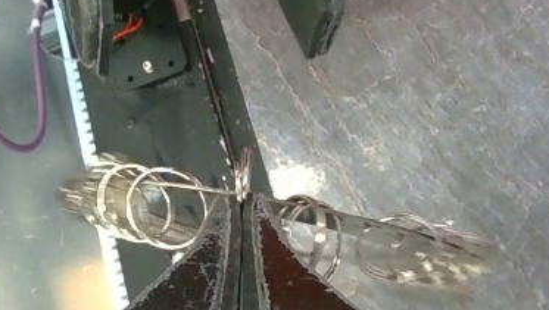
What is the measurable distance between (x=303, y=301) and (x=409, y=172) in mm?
434

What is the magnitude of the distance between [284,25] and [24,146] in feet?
0.865

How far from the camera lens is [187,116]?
0.557 meters

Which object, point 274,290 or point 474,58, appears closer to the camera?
point 274,290

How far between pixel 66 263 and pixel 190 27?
0.238 metres

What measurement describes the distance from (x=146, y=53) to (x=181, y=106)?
6.0 centimetres

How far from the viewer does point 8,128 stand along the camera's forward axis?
23.25 inches

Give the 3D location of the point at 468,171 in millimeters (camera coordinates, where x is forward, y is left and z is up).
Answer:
(500, -151, -12)

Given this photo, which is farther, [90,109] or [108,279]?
[90,109]

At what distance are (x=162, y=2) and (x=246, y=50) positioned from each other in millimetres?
94

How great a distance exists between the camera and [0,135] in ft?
1.881

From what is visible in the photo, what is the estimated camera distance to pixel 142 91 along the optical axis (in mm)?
571

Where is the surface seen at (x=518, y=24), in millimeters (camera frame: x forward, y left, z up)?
(520, -199, 107)

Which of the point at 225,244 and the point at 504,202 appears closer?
the point at 225,244

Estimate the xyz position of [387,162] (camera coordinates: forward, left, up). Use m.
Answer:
(0.514, -0.090, -0.006)

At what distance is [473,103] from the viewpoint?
51.2 centimetres

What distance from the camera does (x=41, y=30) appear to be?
606mm

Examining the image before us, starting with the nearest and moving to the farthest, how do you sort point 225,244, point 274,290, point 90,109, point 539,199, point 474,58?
point 274,290 → point 225,244 → point 539,199 → point 474,58 → point 90,109

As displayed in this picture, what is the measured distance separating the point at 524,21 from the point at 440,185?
154 mm

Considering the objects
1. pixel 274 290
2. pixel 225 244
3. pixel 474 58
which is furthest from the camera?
pixel 474 58

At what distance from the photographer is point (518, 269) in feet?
1.559

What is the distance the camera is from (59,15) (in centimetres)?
60.7

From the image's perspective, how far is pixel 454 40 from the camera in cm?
52.8
